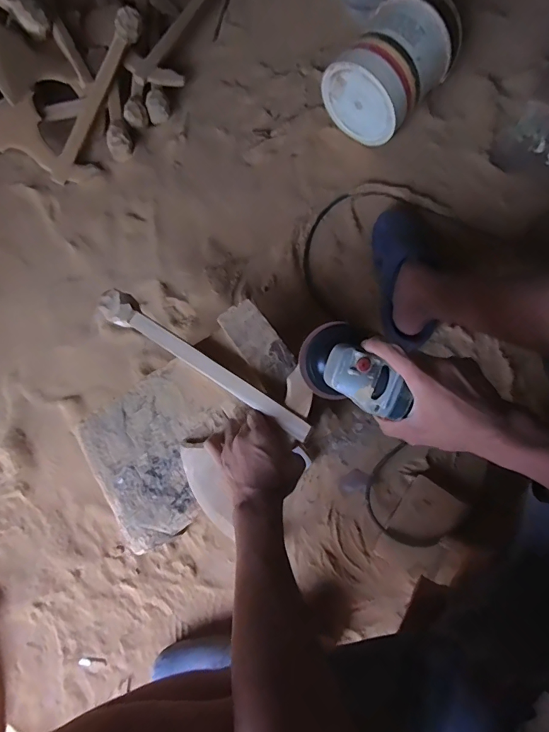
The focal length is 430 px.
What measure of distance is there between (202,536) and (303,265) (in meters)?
0.532

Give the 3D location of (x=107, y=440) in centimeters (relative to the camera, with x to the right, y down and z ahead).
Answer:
(-23.7, 10.5, 61.2)

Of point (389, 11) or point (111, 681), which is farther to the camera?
point (389, 11)

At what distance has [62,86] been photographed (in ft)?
2.846

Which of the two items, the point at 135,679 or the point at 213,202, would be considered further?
the point at 213,202

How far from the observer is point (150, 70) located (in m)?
0.917

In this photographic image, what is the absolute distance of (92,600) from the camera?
69.2 centimetres

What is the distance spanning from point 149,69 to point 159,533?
36.59 inches

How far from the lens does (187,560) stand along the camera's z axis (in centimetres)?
70.8

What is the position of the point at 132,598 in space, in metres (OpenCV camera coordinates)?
(-0.228, 0.372, 0.693)

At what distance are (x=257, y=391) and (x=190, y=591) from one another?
367 millimetres

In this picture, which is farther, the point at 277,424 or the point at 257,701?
the point at 277,424

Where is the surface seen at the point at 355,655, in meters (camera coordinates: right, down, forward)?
(0.084, 0.299, 0.444)

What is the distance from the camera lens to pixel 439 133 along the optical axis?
915mm

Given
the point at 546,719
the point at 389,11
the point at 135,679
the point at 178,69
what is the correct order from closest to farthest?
the point at 546,719
the point at 135,679
the point at 389,11
the point at 178,69

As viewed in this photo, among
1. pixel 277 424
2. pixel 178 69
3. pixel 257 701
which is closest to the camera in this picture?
pixel 257 701

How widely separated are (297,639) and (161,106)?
995 millimetres

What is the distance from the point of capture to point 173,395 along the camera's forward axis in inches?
24.61

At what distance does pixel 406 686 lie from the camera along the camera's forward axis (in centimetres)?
41.8

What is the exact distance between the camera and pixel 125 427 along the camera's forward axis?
615 millimetres

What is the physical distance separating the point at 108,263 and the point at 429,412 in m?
0.694

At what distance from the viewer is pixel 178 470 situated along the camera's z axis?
1.949 ft

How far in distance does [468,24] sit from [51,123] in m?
0.982
